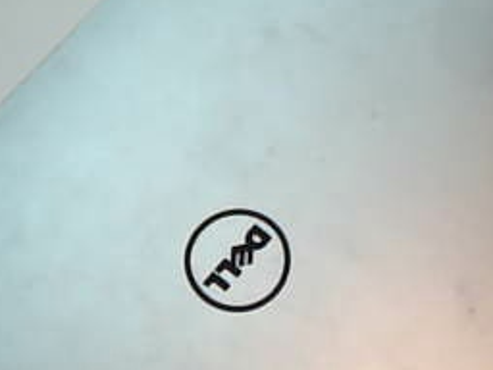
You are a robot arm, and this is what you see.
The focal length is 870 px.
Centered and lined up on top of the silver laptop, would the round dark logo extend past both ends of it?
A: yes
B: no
B
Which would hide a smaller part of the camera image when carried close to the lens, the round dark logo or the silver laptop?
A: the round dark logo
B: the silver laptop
A
